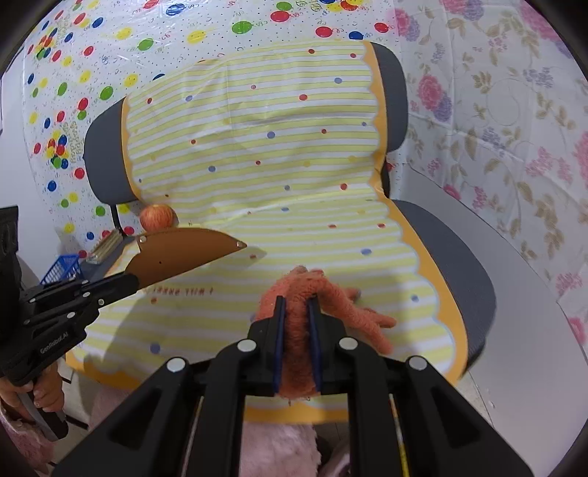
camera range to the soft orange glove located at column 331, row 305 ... 4.9 inches
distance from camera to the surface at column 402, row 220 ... 13.8 inches
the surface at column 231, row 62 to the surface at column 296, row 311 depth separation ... 8.6 inches
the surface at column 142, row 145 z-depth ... 15.2 inches
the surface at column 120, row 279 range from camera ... 5.6 inches
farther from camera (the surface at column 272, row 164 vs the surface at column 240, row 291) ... the surface at column 272, row 164
